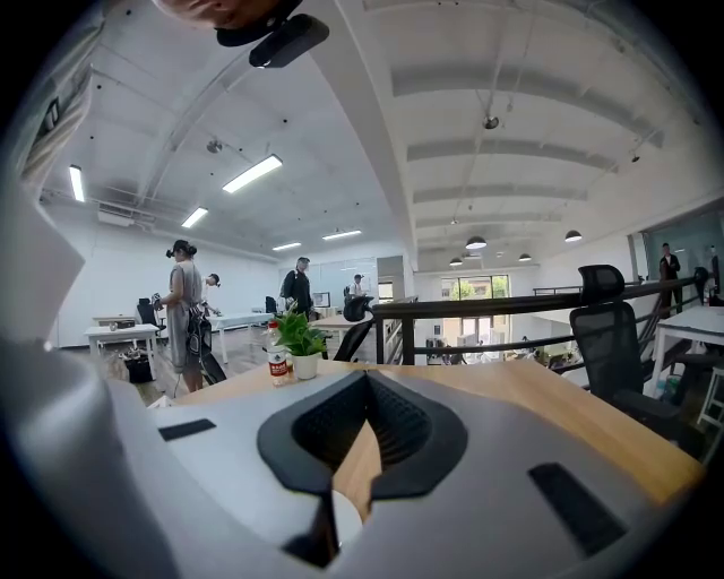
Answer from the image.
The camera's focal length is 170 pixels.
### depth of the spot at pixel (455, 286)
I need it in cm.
roughly 737.7 cm

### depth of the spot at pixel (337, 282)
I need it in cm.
roughly 600.8 cm

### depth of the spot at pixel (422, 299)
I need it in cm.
roughly 781.0 cm

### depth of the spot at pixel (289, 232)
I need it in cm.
roughly 610.7 cm

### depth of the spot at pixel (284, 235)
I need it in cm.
roughly 636.8 cm

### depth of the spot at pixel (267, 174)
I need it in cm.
roughly 300.2 cm

